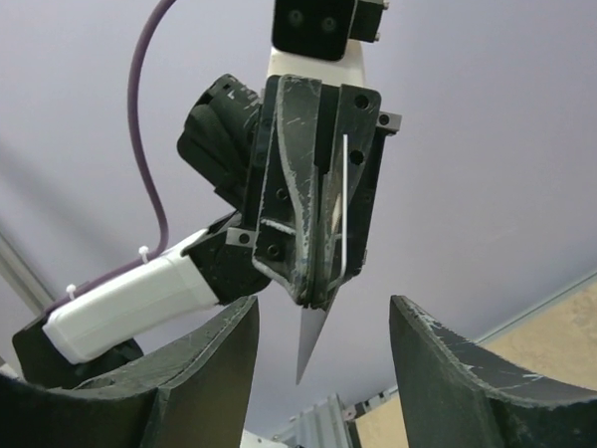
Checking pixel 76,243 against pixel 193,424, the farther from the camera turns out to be pixel 76,243.
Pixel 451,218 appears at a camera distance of 28.2 inches.
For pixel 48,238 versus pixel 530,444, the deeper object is pixel 48,238.
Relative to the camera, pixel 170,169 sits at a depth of 26.7 inches.
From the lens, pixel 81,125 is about 25.8 inches away.
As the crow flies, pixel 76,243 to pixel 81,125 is 7.2 inches.
